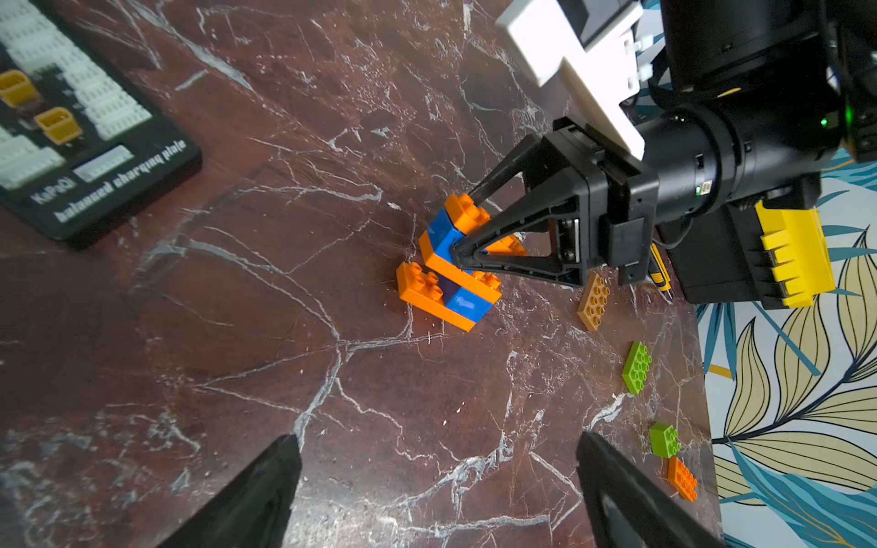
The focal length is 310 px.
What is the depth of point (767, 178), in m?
0.16
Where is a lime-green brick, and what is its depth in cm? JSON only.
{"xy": [635, 371], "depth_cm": 40.3}
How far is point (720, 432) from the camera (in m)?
0.59
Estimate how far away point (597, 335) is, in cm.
38.3
